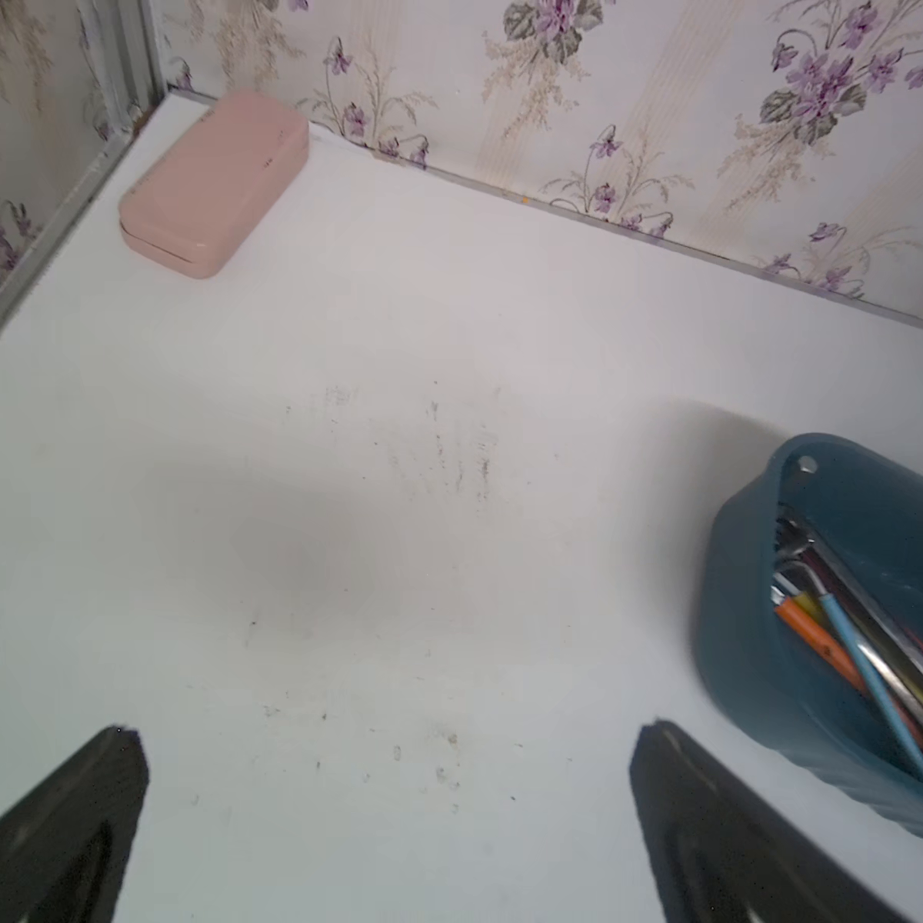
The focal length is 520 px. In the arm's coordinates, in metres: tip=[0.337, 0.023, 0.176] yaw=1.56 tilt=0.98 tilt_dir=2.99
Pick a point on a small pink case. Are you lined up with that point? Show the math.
Small pink case: pixel (202, 197)
Spot straight below the gripper: (318, 753)
Offset right in the picture: about -0.096 m
Offset up in the picture: about 0.304 m
Picture right, in the arm's axes = (cos(yaw), sin(yaw)) = (cos(1.56), sin(1.56)) = (0.011, 1.000)
Picture up, in the arm's axes = (-sin(yaw), cos(yaw)) = (-1.000, 0.011)
Move = offset right * picture right + offset up * picture up = -0.096 * (0.011, 1.000) + 0.304 * (-1.000, 0.011) = (-0.305, -0.093) m
Target = tip + move = (0.337, 0.023) + (-0.305, -0.093) = (0.032, -0.070) m
Length of the move = sqrt((-0.305)^2 + (-0.093)^2) = 0.319 m
Lined up (within 0.02 m)? 0.319 >= 0.02, so no
